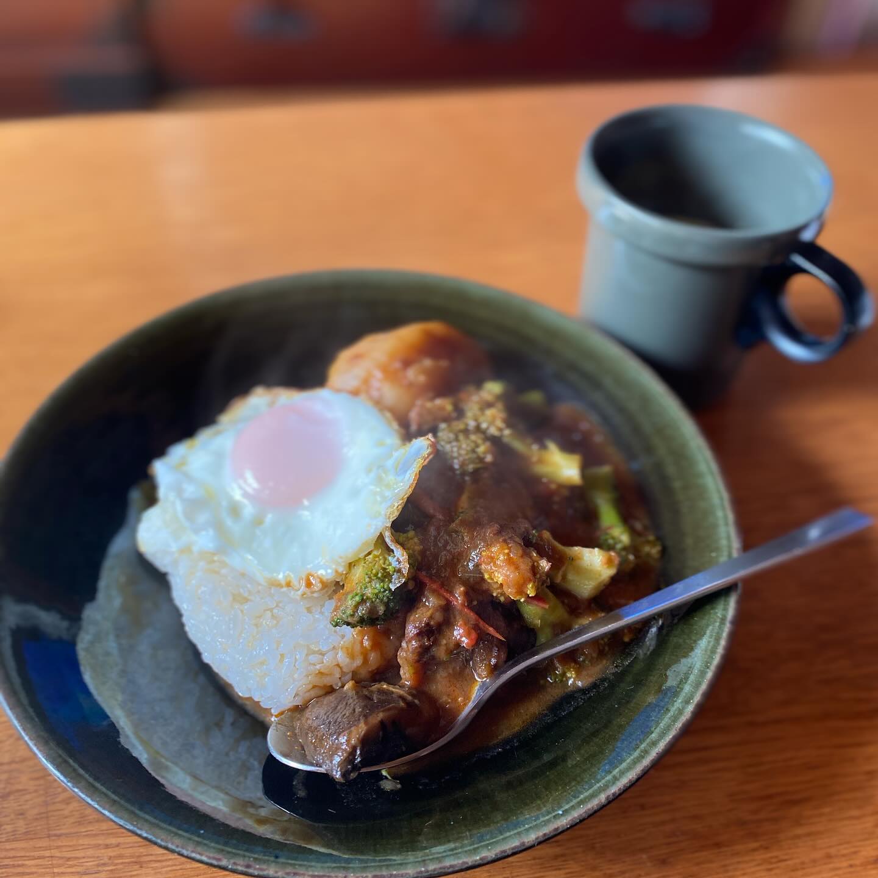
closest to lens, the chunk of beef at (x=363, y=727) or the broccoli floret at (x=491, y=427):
the chunk of beef
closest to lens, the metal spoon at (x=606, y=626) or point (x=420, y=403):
the metal spoon at (x=606, y=626)
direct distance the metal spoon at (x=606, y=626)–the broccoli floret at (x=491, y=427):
3.0 inches
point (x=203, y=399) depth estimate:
16.1 inches
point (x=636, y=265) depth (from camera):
15.9 inches
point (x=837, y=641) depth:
14.7 inches
